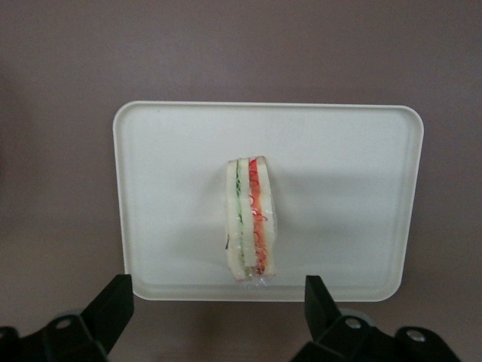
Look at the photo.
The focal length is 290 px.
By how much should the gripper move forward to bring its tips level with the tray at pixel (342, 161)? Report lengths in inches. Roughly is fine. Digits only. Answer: 9
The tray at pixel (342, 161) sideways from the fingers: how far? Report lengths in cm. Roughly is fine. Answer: right 14
